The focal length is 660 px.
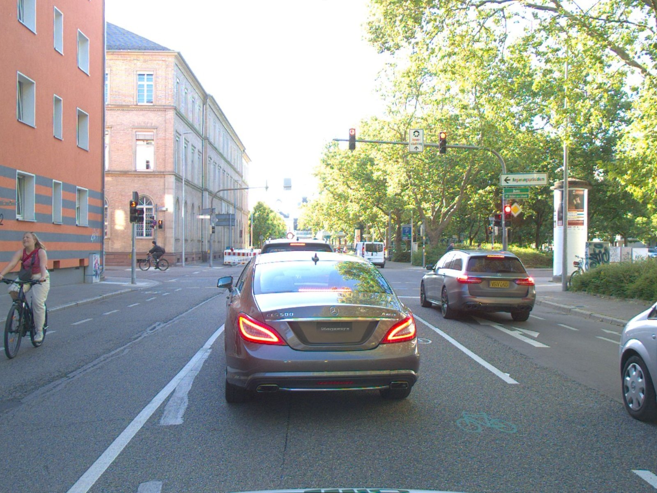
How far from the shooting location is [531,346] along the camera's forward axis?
34.9 ft

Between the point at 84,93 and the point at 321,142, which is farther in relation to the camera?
the point at 321,142

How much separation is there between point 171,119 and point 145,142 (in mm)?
2256

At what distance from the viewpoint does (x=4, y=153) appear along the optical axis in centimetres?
1824

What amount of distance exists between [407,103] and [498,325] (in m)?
39.0

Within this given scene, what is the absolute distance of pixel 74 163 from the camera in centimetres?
2377

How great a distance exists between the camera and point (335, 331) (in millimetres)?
5690

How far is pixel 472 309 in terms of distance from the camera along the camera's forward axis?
14.2 metres

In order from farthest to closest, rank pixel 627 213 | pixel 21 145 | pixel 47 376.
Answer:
pixel 627 213 > pixel 21 145 > pixel 47 376

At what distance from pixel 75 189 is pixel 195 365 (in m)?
17.3

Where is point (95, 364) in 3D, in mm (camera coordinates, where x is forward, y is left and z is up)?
(8861, 3117, -1509)

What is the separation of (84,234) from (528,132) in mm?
32523

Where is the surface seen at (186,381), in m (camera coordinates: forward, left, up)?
(7.53, 1.62, -1.46)

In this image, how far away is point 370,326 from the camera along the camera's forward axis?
564 centimetres

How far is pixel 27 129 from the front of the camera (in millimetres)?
19724

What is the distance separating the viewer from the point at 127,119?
43.9m

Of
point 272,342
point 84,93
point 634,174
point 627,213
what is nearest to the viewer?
point 272,342

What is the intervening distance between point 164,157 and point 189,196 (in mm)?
6263

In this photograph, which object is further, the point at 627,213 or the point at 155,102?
the point at 627,213

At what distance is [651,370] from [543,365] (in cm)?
282

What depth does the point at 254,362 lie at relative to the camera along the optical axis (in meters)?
5.52

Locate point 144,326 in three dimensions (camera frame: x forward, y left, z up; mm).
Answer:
(12814, 3566, -1481)

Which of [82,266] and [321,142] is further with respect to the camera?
[321,142]
